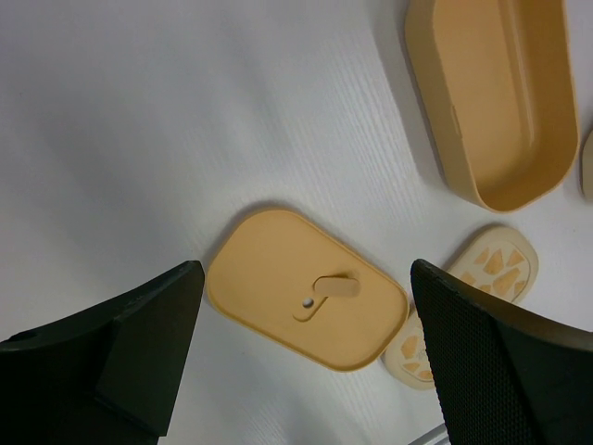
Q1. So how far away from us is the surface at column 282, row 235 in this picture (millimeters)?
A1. roughly 284 millimeters

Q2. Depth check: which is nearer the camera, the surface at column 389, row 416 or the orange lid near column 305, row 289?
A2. the orange lid near column 305, row 289

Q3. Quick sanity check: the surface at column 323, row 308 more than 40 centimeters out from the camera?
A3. no

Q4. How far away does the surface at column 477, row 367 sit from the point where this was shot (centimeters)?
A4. roughly 9.1 centimeters

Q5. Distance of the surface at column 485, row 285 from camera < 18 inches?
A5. yes

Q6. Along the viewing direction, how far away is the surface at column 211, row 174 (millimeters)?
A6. roughly 259 millimeters

